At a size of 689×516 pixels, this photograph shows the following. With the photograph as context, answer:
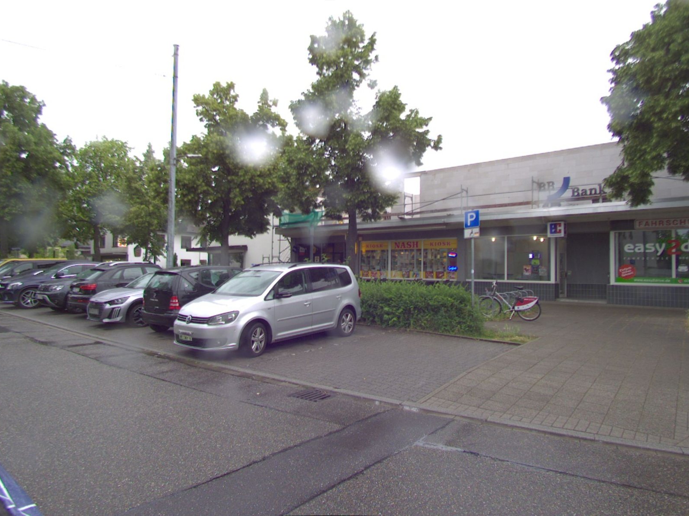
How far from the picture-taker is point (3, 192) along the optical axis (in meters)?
25.2

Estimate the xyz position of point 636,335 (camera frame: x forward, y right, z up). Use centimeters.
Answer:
(971, 646, -167)

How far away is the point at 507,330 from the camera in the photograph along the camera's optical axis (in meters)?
10.0

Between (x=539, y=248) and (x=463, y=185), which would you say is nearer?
(x=463, y=185)

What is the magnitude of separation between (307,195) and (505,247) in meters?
9.81

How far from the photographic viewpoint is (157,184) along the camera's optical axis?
22282 mm

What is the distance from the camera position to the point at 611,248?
61.3 ft

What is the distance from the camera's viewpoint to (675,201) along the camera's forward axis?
49.2 feet

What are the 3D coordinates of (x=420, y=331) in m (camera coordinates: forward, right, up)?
(10.15, 1.78, -1.68)

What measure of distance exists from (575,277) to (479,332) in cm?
1198

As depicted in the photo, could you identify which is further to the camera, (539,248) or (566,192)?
(539,248)

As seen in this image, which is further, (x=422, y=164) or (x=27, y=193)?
(x=27, y=193)

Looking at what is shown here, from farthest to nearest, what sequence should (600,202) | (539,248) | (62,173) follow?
(62,173)
(539,248)
(600,202)

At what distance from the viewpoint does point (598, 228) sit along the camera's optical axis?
17.6 metres

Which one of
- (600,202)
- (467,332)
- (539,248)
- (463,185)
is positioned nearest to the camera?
(467,332)

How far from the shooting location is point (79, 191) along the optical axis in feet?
105

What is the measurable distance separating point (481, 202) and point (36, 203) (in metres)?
27.5

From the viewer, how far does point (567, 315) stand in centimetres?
1382

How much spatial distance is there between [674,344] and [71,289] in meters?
15.6

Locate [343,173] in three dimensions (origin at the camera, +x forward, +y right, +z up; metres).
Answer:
(16.58, -0.03, 3.18)

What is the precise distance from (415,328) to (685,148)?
7.53 meters

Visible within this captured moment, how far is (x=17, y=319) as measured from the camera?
42.9ft

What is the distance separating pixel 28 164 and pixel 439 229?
94.9 ft
